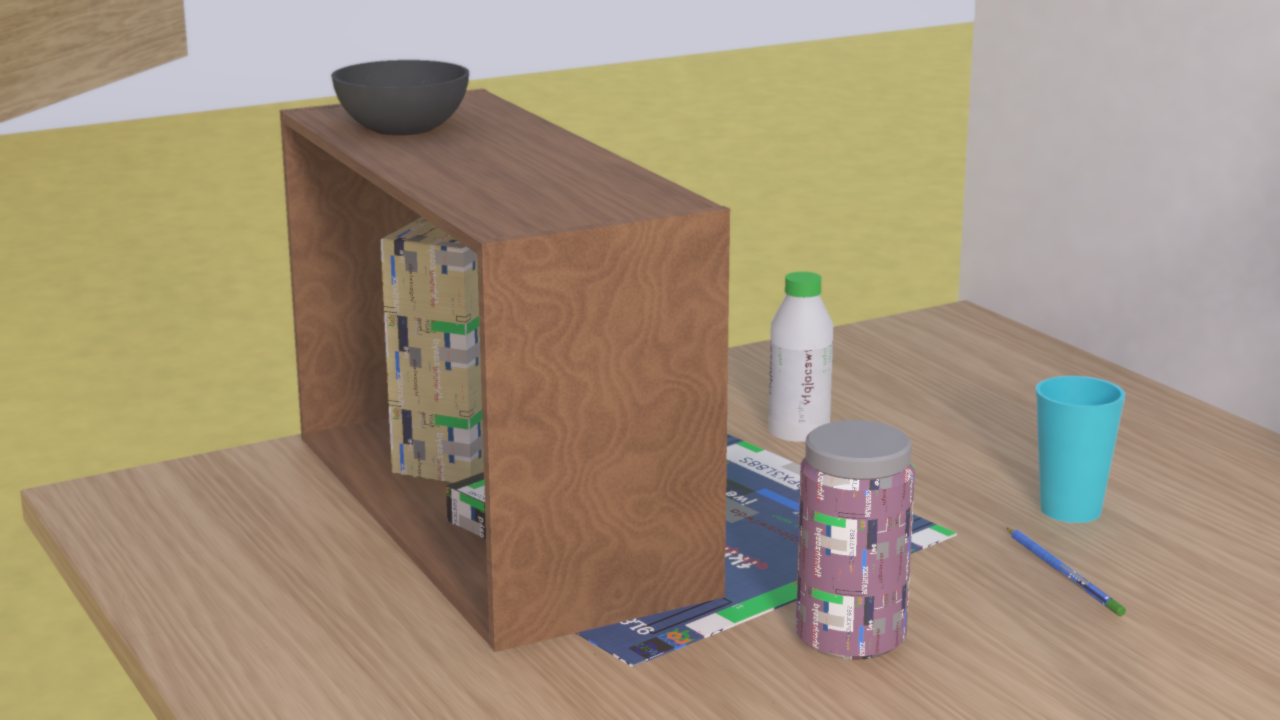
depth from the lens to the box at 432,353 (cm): 148
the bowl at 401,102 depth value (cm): 141
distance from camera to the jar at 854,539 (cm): 124
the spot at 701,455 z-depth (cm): 131
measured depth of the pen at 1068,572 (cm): 138
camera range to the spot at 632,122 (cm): 563
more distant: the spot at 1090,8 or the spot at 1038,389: spot at 1090,8
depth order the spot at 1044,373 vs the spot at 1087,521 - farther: spot at 1044,373
